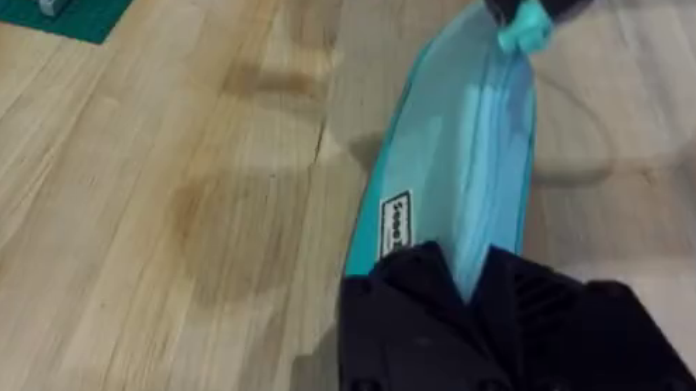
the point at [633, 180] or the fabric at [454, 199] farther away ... point at [633, 180]
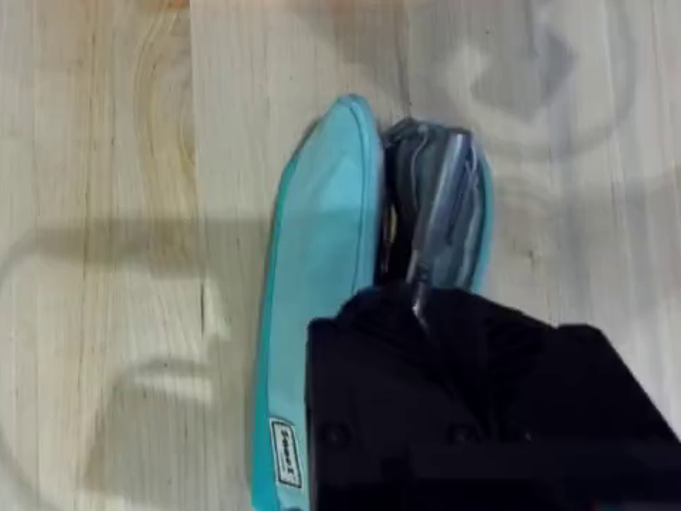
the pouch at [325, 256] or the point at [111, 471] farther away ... point at [111, 471]
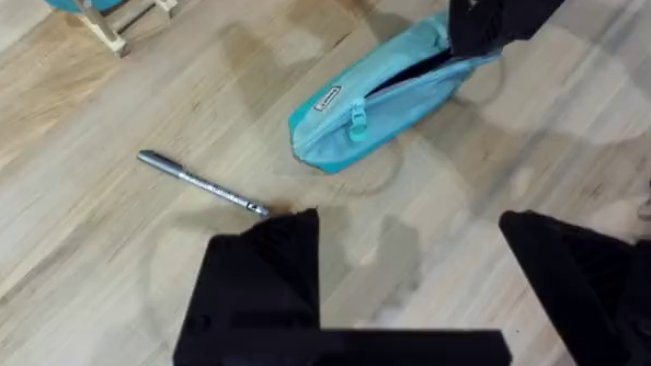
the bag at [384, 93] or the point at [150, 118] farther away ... point at [150, 118]
